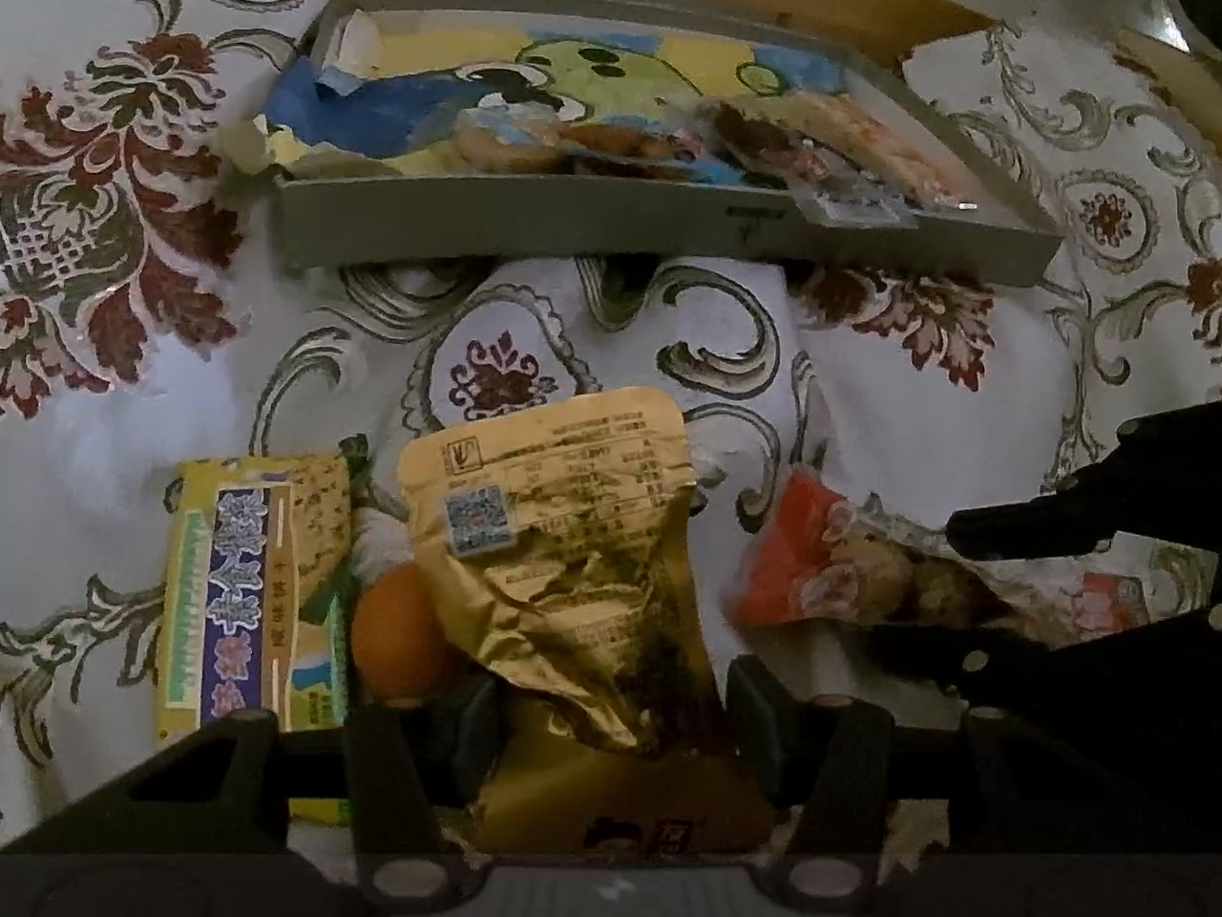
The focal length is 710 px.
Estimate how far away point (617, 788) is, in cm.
13.5
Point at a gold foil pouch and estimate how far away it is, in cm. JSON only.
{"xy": [546, 516], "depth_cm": 14.3}
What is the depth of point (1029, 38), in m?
0.36
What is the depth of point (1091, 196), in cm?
33.3
